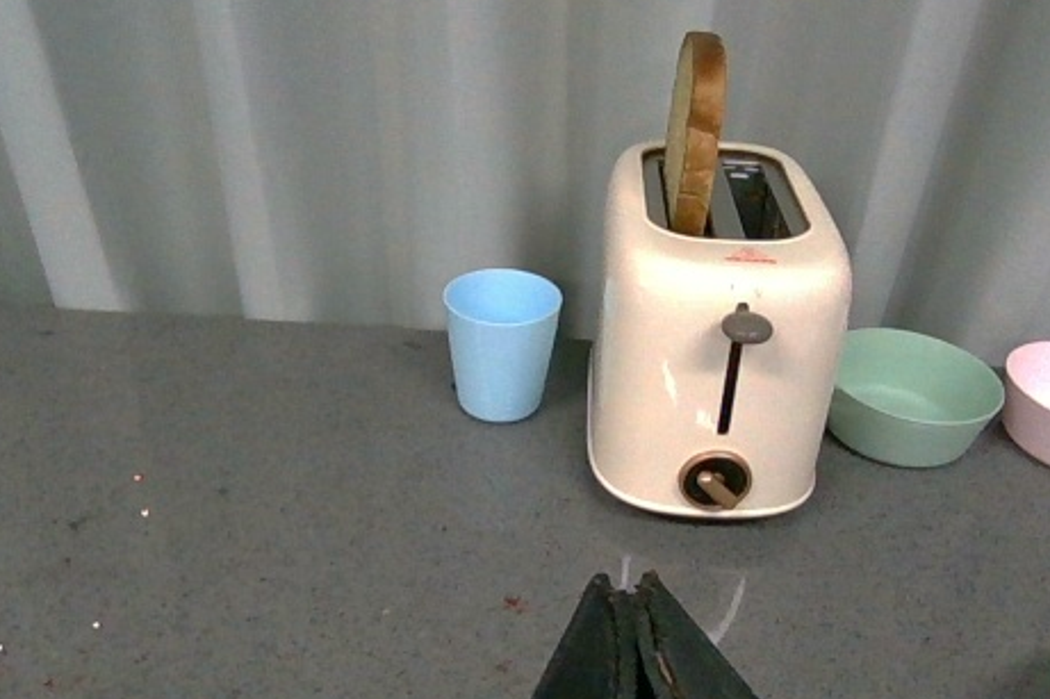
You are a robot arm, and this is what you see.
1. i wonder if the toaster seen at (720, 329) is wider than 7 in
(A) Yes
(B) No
B
